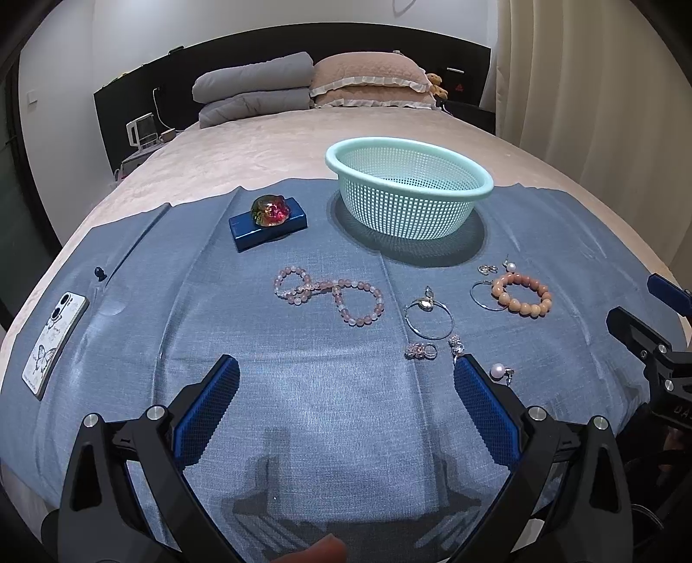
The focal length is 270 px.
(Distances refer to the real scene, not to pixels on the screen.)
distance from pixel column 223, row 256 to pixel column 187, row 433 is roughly 25 cm
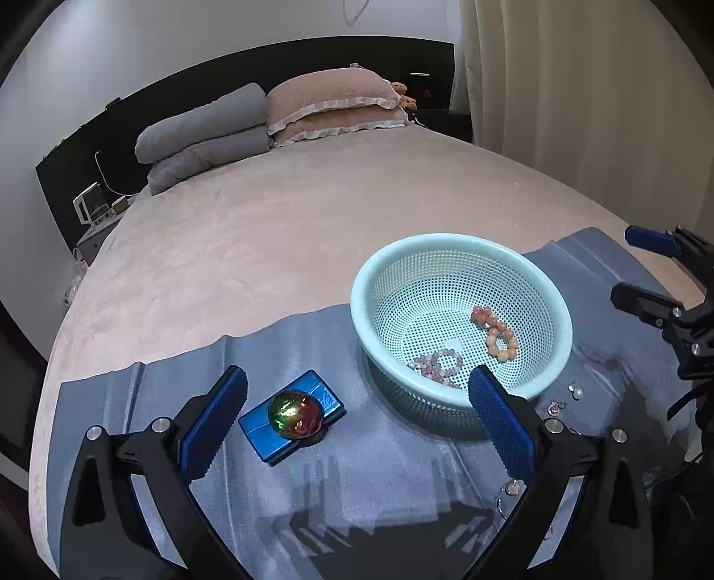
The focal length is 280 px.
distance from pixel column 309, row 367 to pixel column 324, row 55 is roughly 166 cm
